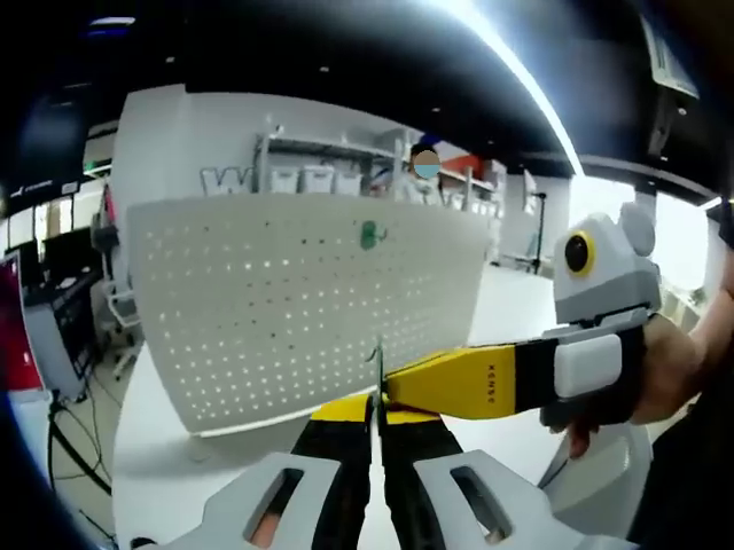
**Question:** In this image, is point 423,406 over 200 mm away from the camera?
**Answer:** no

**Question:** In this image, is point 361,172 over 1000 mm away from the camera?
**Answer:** yes

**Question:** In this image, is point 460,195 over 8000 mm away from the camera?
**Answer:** no

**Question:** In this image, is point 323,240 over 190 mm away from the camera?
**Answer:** yes

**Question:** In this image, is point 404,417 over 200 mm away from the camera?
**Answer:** no

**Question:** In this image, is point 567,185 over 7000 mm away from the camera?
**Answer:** no

